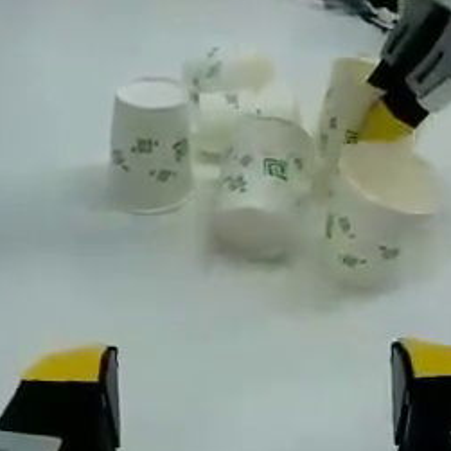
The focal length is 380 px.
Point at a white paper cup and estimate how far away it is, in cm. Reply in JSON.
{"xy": [153, 176], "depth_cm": 26.5}
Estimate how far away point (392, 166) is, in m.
0.24
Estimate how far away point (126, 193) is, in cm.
27.3
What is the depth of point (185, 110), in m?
0.26
